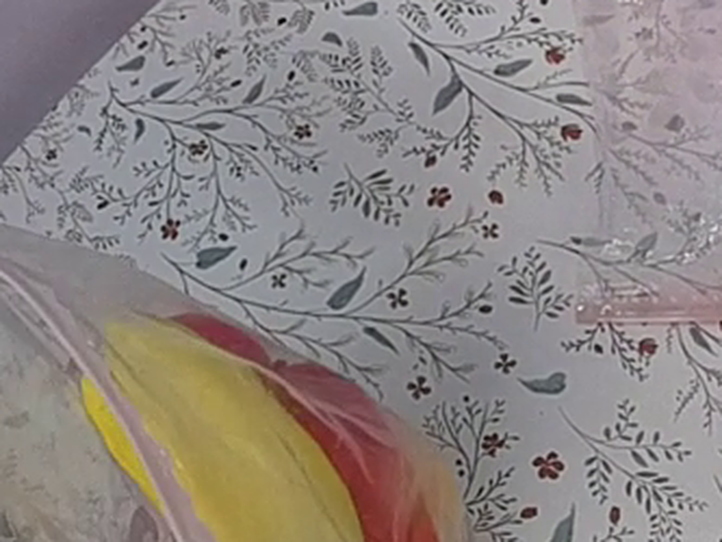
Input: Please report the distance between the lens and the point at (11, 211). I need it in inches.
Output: About 24.6 inches.
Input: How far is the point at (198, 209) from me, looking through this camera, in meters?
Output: Approximately 0.560 meters.
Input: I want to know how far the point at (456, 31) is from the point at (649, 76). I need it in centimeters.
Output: About 15.8 centimeters, straight-line.
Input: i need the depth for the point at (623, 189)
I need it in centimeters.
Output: 47.1 centimeters, roughly.
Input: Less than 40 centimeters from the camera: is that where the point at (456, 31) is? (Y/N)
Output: N
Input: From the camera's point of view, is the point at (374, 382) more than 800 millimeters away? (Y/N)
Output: N
